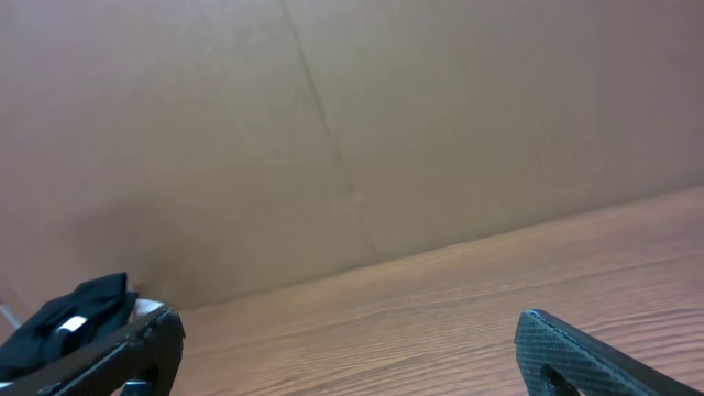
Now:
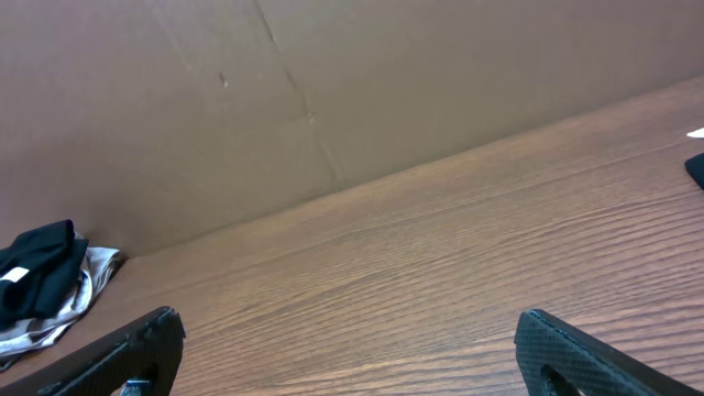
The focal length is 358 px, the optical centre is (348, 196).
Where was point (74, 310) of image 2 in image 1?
hidden
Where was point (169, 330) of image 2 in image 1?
on the gripper
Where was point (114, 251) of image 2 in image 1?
[159, 304]
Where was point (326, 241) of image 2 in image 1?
[365, 316]
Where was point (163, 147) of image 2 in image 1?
[217, 212]
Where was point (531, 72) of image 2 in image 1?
[569, 162]
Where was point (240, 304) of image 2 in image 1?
[279, 375]
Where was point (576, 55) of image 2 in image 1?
[614, 149]
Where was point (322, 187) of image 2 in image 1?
[361, 258]
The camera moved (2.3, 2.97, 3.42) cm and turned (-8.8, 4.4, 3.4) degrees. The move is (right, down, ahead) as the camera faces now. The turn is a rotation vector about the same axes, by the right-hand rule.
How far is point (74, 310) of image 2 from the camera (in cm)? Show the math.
In image 1: hidden, so can't triangulate
Depth: about 57.8 cm
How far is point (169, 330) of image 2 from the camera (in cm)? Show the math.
In image 1: it moves with the camera, so can't triangulate
Depth: about 8.9 cm
